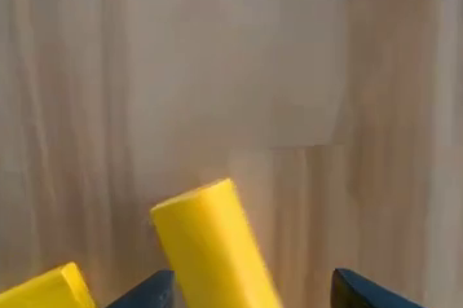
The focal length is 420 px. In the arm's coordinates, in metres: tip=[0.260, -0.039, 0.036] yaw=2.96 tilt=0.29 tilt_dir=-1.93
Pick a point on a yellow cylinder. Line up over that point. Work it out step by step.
Yellow cylinder: pixel (223, 295)
Where the gripper would land: (251, 271)
Gap right in the image ≈ -0.009 m
Gap up in the image ≈ -0.008 m
Image right, in the arm's axes = (cos(yaw), sin(yaw)) = (cos(2.96), sin(2.96)) = (-0.984, 0.181)
Image up, in the arm's axes = (-sin(yaw), cos(yaw)) = (-0.181, -0.984)
Move = gap right * image right + gap up * image up = -0.009 * (-0.984, 0.181) + (-0.008) * (-0.181, -0.984) = (0.010, 0.006) m
Target = tip + move = (0.260, -0.039) + (0.010, 0.006) = (0.270, -0.033) m
Length of the move = sqrt(0.010^2 + 0.006^2) = 0.012 m
Lined up to begin with (within 0.02 m)? 0.012 < 0.02, so yes
